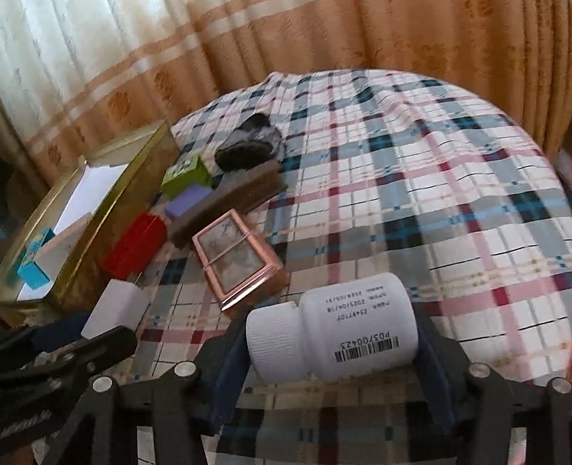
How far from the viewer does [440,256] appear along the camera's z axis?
0.137m

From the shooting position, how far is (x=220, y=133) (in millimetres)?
376

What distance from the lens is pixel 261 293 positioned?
6.41 inches

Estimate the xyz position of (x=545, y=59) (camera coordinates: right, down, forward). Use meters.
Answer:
(0.574, -0.409, 0.399)

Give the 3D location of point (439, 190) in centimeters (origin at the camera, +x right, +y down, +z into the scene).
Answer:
(9.6, -2.7, 17.0)

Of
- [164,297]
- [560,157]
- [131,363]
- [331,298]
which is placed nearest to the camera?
[331,298]

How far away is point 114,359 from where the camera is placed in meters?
0.140

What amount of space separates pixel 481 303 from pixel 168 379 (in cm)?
12.6

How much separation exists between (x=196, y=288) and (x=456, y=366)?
0.545ft

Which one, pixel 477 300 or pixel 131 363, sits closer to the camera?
pixel 477 300

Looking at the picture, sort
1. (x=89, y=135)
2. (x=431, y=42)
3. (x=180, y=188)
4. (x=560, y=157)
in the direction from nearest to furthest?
(x=180, y=188)
(x=431, y=42)
(x=560, y=157)
(x=89, y=135)

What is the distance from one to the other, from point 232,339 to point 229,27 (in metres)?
0.654

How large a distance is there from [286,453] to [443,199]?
16.1 cm

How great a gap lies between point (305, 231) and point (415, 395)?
4.87 inches

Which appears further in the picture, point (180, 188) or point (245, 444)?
point (180, 188)

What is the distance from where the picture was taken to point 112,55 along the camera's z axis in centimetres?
62.1

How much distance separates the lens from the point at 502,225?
0.131m

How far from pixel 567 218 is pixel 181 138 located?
458 millimetres

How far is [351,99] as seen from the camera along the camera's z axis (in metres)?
0.319

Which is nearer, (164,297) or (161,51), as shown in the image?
(164,297)

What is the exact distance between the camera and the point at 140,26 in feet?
1.747

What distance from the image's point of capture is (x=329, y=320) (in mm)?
92

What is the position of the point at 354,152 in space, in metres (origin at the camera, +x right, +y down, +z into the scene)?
(0.056, -0.068, 0.240)
